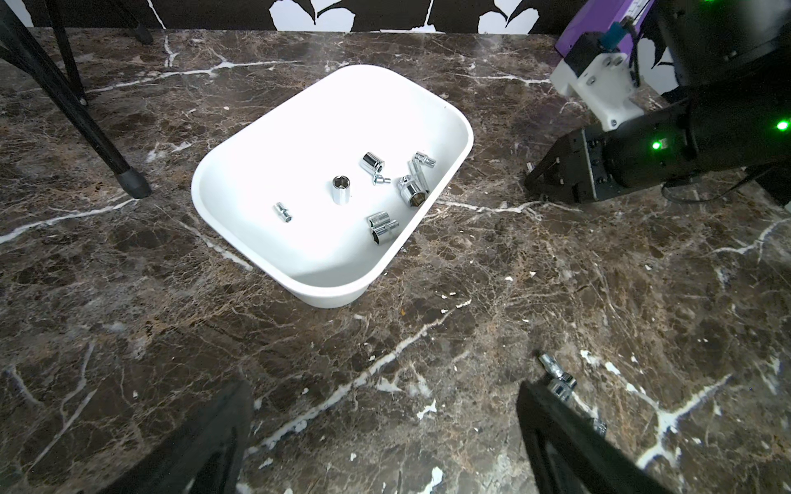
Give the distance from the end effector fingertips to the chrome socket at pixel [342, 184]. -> Distance from the claw tips to the chrome socket at pixel [342, 184] is estimated at 222 millimeters.
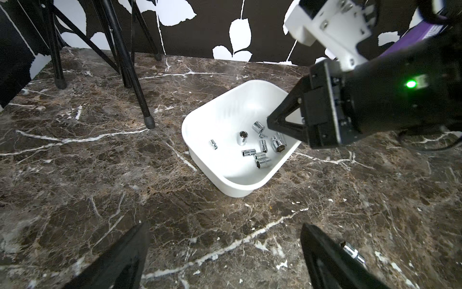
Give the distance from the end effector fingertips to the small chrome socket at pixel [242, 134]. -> Distance from the claw tips to the small chrome socket at pixel [242, 134] is estimated at 244 millimeters.
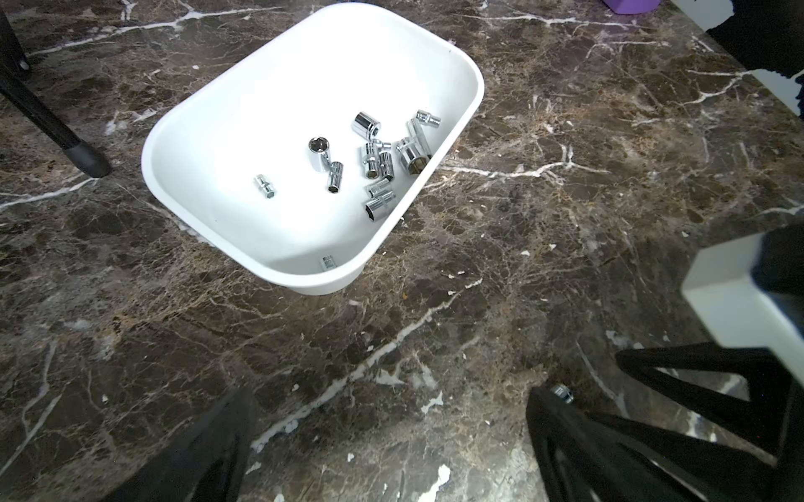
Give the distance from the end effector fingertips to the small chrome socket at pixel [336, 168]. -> Distance from the claw tips to the small chrome socket at pixel [336, 168] is estimated at 200 millimeters.
